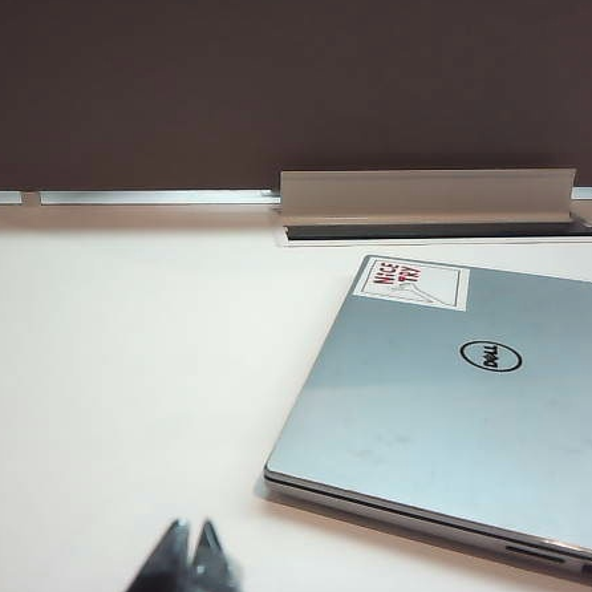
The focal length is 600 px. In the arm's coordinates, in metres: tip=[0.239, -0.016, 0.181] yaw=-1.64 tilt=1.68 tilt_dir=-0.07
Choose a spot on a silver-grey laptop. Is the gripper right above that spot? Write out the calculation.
Silver-grey laptop: at (478, 409)
Where the gripper would land: below the picture
Offset right in the picture ≈ 0.145 m
Offset up in the picture ≈ 0.244 m
Picture right, in the arm's axes = (cos(yaw), sin(yaw)) = (cos(-1.64), sin(-1.64)) = (-0.069, -0.998)
Picture up, in the arm's axes = (-sin(yaw), cos(yaw)) = (0.998, -0.069)
Move = offset right × picture right + offset up × picture up = 0.145 × (-0.069, -0.998) + 0.244 × (0.998, -0.069) = (0.234, -0.162) m
Target = tip + move = (0.239, -0.016) + (0.234, -0.162) = (0.473, -0.178) m
Length of the move = √(0.234² + (-0.162)²) = 0.285 m
Lined up (within 0.02 m)? 0.285 ≥ 0.02, so no
